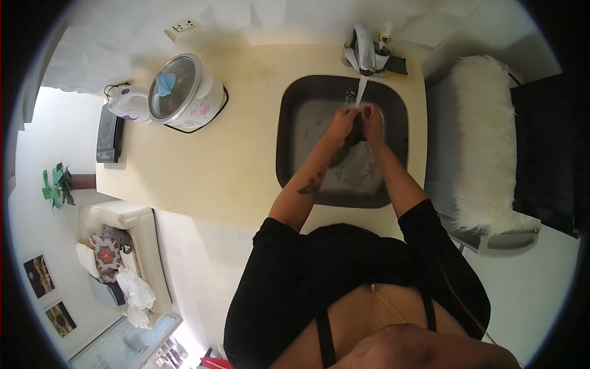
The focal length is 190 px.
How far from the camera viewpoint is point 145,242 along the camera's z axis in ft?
4.264

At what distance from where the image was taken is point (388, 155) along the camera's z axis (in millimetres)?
394

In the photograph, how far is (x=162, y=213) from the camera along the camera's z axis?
146.7 cm

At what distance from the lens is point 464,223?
0.984 ft

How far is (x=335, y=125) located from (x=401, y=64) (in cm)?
32.0

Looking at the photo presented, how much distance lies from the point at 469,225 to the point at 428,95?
0.399 metres

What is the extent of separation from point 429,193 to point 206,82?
0.668m

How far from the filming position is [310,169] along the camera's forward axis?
14.53 inches

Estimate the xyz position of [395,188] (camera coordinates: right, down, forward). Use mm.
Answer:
(216, -2, 373)

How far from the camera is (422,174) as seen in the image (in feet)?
1.523

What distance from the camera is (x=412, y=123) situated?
456 mm

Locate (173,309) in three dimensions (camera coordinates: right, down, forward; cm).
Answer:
(-151.9, 147.9, 160.1)

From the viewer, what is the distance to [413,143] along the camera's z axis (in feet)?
1.512

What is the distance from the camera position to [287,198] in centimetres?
35.8

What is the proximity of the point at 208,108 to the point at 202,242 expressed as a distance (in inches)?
53.31

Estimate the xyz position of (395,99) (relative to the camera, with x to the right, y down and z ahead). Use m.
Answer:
(0.359, -0.323, 0.561)
